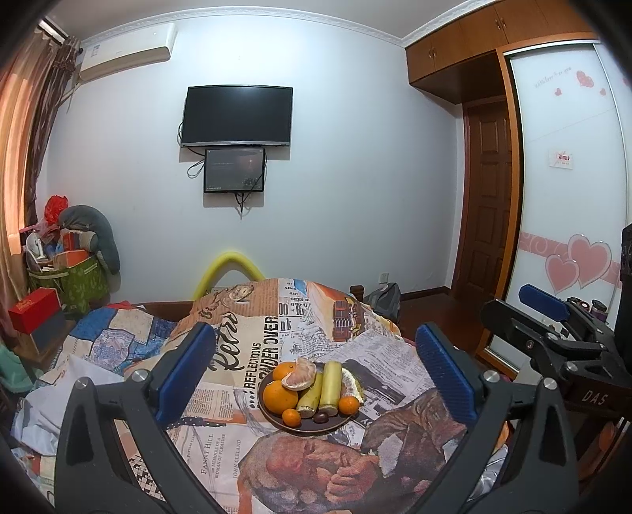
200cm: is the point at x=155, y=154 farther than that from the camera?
no
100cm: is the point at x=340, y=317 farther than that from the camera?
no
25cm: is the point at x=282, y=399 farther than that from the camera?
yes
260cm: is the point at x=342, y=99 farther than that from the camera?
no
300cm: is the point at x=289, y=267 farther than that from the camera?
no
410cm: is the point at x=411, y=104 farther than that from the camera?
no
